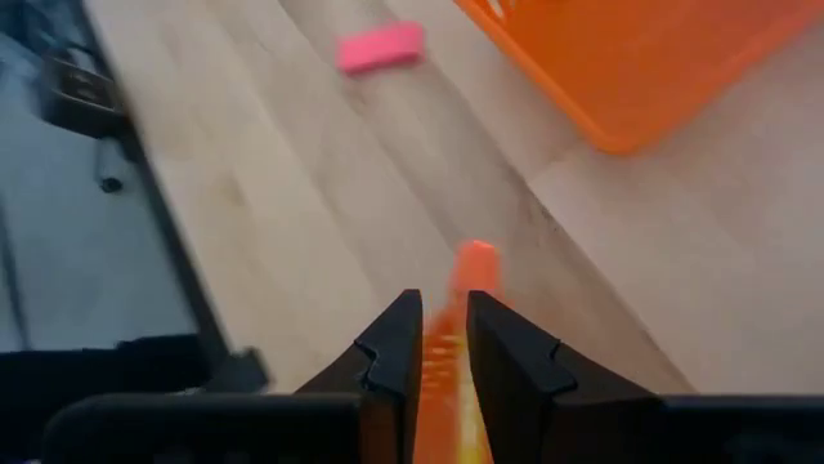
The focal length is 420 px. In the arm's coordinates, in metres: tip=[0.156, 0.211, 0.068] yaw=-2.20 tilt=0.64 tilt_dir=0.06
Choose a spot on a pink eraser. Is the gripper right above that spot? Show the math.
Pink eraser: at (381, 47)
Going straight down, the gripper lands at: (516, 298)
Error right in the picture: about -0.069 m
Error up in the picture: about 0.138 m
Picture right, in the arm's axes = (cos(yaw), sin(yaw)) = (cos(-2.20), sin(-2.20)) = (-0.589, -0.808)
Picture up, in the arm's axes = (-sin(yaw), cos(yaw)) = (0.808, -0.589)
Move = error right * picture right + error up * picture up = -0.069 * (-0.589, -0.808) + 0.138 * (0.808, -0.589) = (0.152, -0.026) m
Goal = tip + move = (0.156, 0.211) + (0.152, -0.026) = (0.308, 0.185) m
Distance to move = sqrt(0.152^2 + (-0.026)^2) = 0.154 m
Lined up (within 0.02 m)? 0.154 >= 0.02, so no
